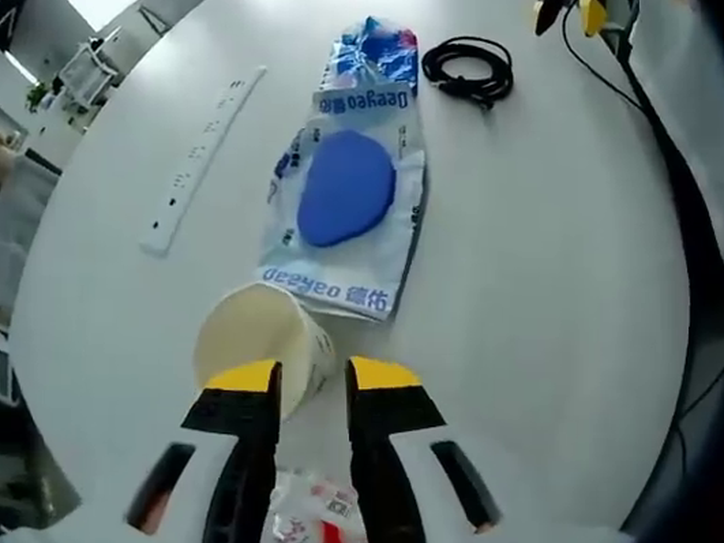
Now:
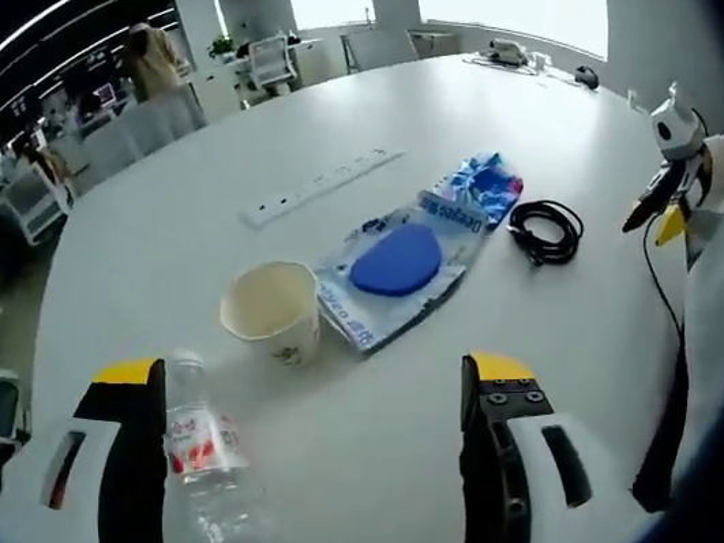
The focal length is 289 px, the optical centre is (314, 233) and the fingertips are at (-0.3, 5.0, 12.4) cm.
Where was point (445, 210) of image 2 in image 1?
[354, 101]
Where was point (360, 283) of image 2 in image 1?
[322, 240]
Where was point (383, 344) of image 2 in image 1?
[400, 294]
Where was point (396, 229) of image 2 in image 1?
[315, 153]
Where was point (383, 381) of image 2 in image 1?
[429, 332]
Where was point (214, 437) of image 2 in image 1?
[329, 520]
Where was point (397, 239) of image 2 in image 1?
[324, 162]
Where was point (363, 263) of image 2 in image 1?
[307, 214]
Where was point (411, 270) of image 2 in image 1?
[368, 188]
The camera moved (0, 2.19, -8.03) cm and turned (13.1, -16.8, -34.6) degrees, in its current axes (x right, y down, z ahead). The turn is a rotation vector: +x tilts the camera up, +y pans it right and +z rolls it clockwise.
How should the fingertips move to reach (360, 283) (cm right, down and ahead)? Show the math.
Same point in image 1: (322, 240)
Lens distortion: small
Without the rotation = (322, 240) rotated by (-13.1, 16.8, 34.6) degrees = (380, 336)
Shift in y = 336 - 283 = 53 px
Pixels from centre = 336 - 233 = 103 px
Depth = (focal length * move down - pixels from centre * move ahead) / shift = (289 * 2.19 - 103 * (-8.03)) / 53 = (632.91 - (-827.09)) / 53 = 1460 / 53 = 27.5 cm
Right of the camera = (x - centre x) * depth / focal length = (360 - 314) * 27.5 / 289 = 4.4 cm
Down from the camera = (y - centre y) * depth / focal length = (283 - 233) * 27.5 / 289 = 4.8 cm
From the fingertips = (right, down, depth) - fingertips = (4.4, 4.8, 27.5) - (-0.3, 5.0, 12.4) = (4.7, -0.2, 15.1) cm
Between the fingers? no
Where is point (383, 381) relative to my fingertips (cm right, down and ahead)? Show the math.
Same point in image 1: (429, 332)
Lens distortion: significant, but it mostly cancels in the depth
Without the rotation = (429, 332) rotated by (-13.1, 16.8, 34.6) degrees = (434, 529)
Shift in y = 529 - 381 = 148 px
Pixels from centre = 529 - 233 = 296 px
Depth = (focal length * move down - pixels from centre * move ahead) / shift = (289 * 2.19 - 296 * (-8.03)) / 148 = (632.91 - (-2376.88)) / 148 = 3009.79 / 148 = 20.3 cm
Right of the camera: about 5.5 cm
Down from the camera: about 11.7 cm
From the fingertips = (right, down, depth) - fingertips = (5.5, 11.7, 20.3) - (-0.3, 5.0, 12.4) = (5.8, 6.7, 7.9) cm
Between the fingers? no
